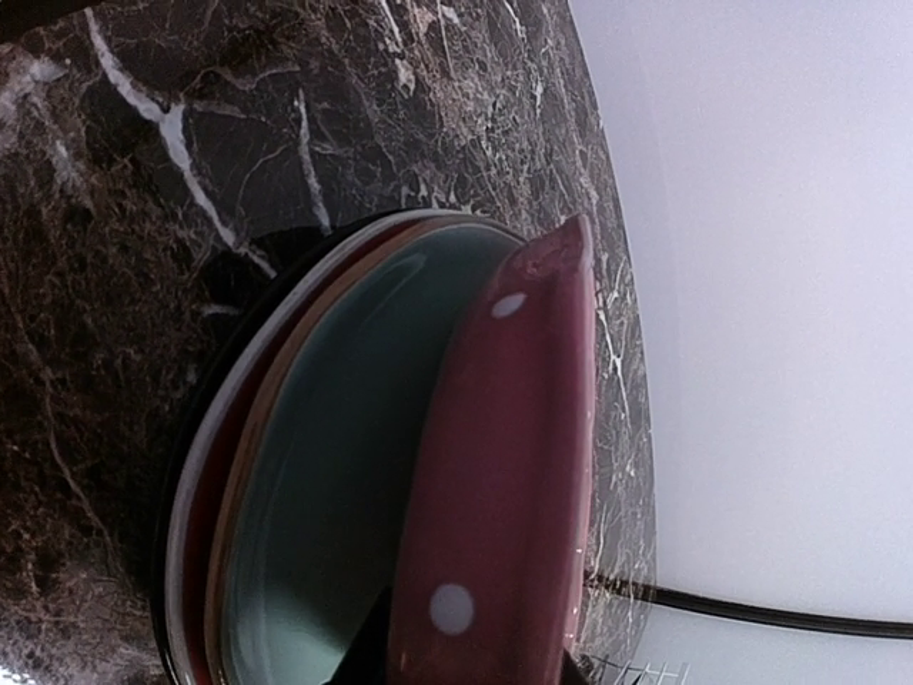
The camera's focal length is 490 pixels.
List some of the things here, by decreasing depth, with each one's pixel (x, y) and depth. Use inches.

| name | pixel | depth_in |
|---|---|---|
| brown plate | [263, 407] | 3.3 |
| white plate | [183, 661] | 2.9 |

